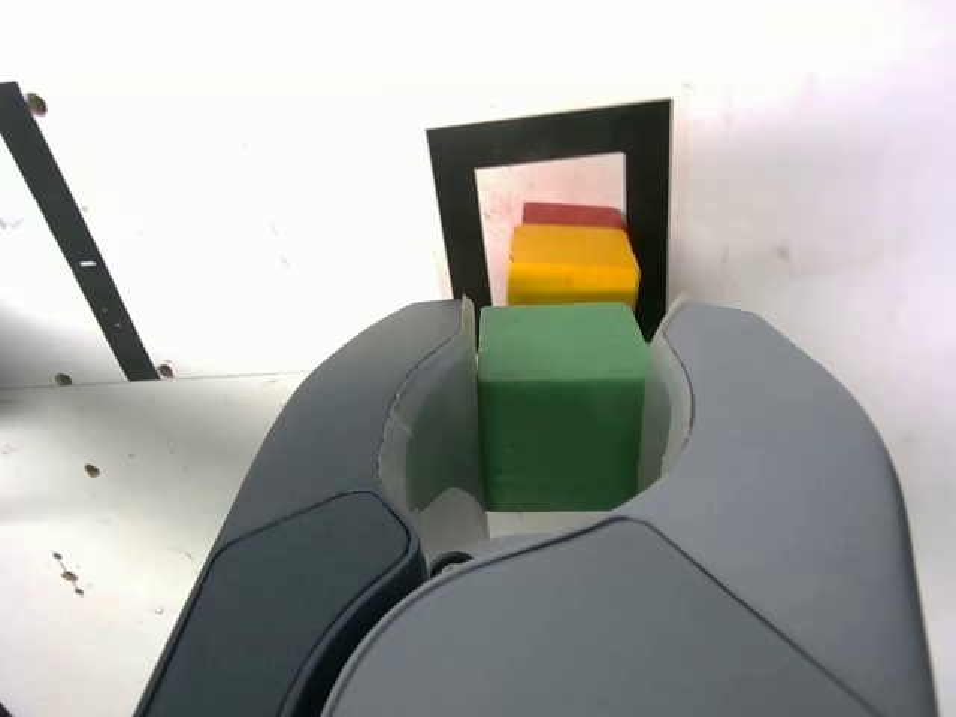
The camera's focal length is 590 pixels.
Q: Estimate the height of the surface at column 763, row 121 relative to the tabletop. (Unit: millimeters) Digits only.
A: 0
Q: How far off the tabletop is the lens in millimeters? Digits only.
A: 250
